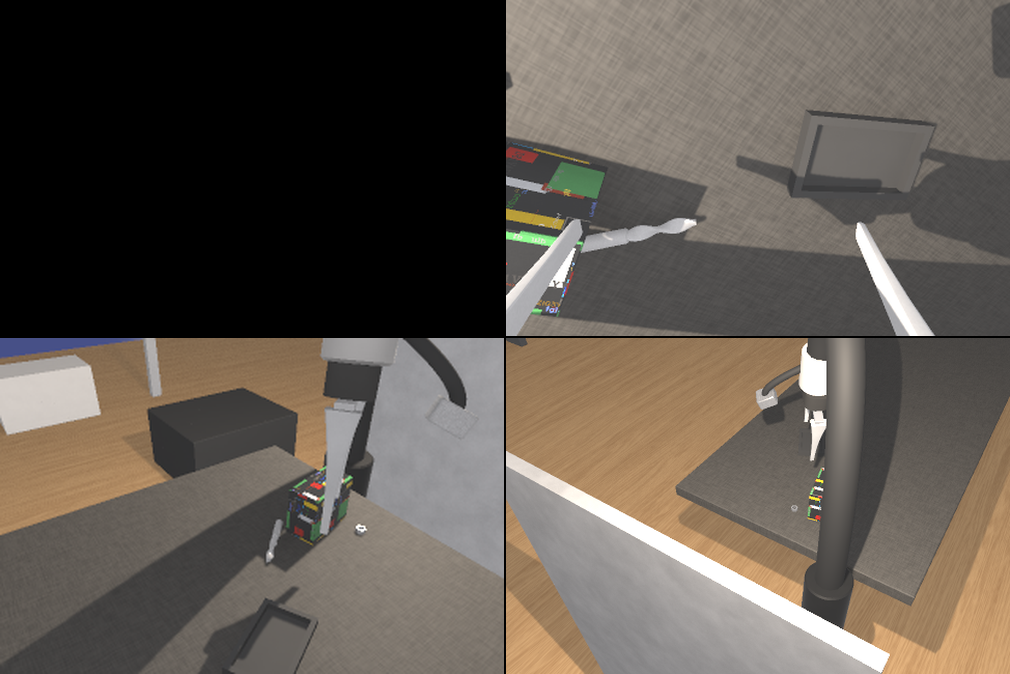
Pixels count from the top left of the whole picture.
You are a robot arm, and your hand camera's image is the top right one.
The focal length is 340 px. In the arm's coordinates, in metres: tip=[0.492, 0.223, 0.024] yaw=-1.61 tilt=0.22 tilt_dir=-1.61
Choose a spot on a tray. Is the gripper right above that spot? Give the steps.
Tray: at (857, 157)
Going straight down, the gripper lands at: (697, 130)
Error right in the picture ~ 0.118 m
Error up in the picture ~ -0.029 m
Picture right, in the arm's axes = (cos(yaw), sin(yaw)) = (cos(-1.61), sin(-1.61)) = (-0.039, -0.999)
Picture up, in the arm's axes = (-sin(yaw), cos(yaw)) = (0.999, -0.039)
Move = error right * picture right + error up * picture up = 0.118 * (-0.039, -0.999) + (-0.029) * (0.999, -0.039) = (-0.034, -0.117) m
New position = tip + move = (0.492, 0.223) + (-0.034, -0.117) = (0.458, 0.106) m
Distance to move = sqrt((-0.034)**2 + (-0.117)**2) = 0.122 m
Lined up (within 0.02 m)? 0.122 >= 0.02, so no
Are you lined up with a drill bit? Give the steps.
Drill bit: at (635, 234)
Going straight down, the gripper lands at: (697, 130)
Error right in the picture ~ -0.047 m
Error up in the picture ~ -0.072 m
Picture right, in the arm's axes = (cos(yaw), sin(yaw)) = (cos(-1.61), sin(-1.61)) = (-0.039, -0.999)
Picture up, in the arm's axes = (-sin(yaw), cos(yaw)) = (0.999, -0.039)
Move = error right * picture right + error up * picture up = -0.047 * (-0.039, -0.999) + (-0.072) * (0.999, -0.039) = (-0.070, 0.050) m
New position = tip + move = (0.492, 0.223) + (-0.070, 0.050) = (0.422, 0.273) m
Distance to move = sqrt((-0.070)**2 + 0.050**2) = 0.086 m
Lined up (within 0.02 m)? 0.086 >= 0.02, so no
